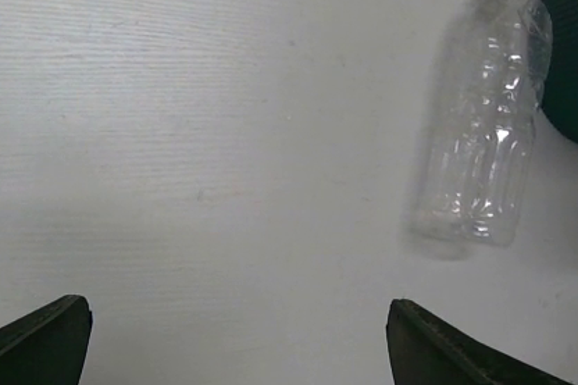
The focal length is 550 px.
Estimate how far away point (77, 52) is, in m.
0.324
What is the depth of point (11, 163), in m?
0.320
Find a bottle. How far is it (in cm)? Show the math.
Position in the image: (482, 142)
Edge pixels: (445, 84), (537, 103)
Apparent span = √((537 − 445)² + (103 − 84)²) = 94 px
Real span ≈ 6.9 cm
Distance = focal length × real span / apparent span = 550 × 6.9 / 94 = 40.4 cm
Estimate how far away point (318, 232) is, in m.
0.391
